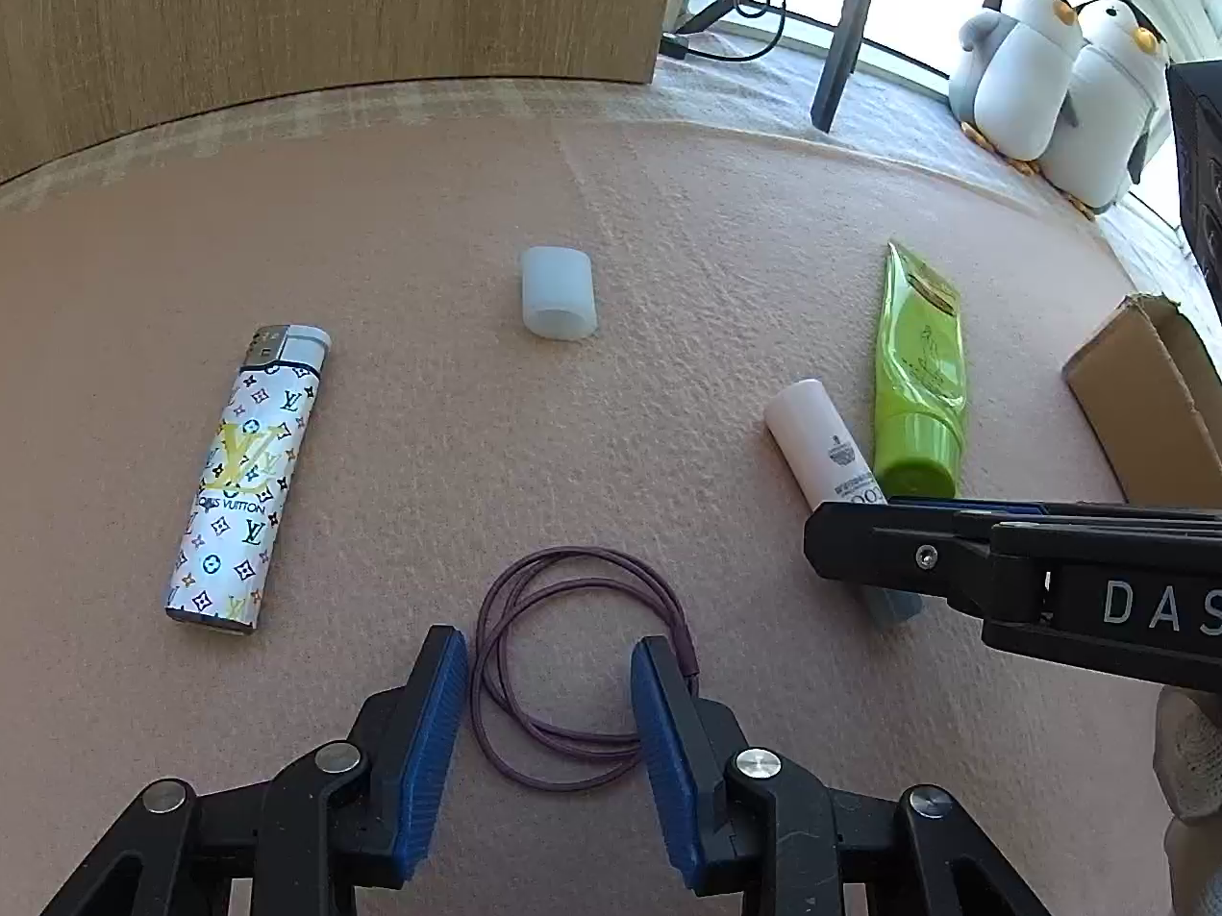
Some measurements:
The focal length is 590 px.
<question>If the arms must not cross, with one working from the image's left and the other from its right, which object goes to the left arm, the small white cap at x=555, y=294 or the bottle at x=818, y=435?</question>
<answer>the small white cap</answer>
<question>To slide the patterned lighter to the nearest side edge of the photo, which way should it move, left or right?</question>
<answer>left</answer>
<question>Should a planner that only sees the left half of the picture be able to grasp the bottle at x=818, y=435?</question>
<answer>no</answer>
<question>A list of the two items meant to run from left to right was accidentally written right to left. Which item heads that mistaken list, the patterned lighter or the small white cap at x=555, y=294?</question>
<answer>the small white cap</answer>
